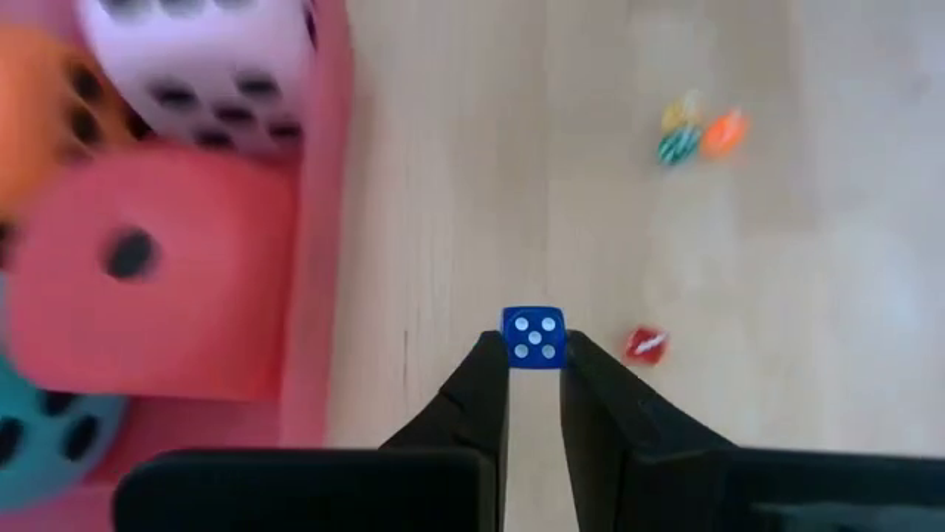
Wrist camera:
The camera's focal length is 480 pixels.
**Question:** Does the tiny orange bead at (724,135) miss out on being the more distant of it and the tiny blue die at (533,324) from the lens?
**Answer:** No

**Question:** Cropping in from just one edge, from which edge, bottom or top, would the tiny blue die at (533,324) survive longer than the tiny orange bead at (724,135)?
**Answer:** Top

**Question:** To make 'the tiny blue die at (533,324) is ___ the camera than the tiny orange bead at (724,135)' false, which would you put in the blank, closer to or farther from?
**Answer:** Farther from

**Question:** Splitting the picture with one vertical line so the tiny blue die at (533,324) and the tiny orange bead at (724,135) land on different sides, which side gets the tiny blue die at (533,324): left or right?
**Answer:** Left

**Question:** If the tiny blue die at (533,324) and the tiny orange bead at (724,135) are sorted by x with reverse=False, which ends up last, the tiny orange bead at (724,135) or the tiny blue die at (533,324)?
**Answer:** The tiny orange bead

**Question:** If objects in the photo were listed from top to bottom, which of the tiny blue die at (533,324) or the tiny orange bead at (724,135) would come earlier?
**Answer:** The tiny orange bead

